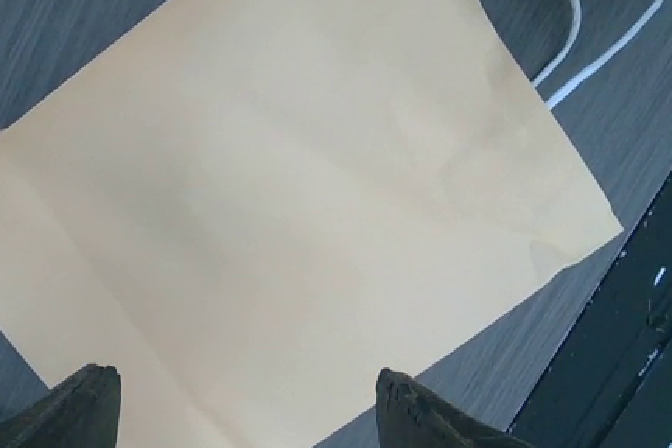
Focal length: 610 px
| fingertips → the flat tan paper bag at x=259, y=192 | 150 millimetres |
